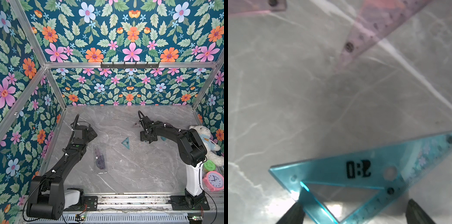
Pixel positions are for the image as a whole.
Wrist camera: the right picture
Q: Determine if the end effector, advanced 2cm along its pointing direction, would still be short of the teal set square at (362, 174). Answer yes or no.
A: No.
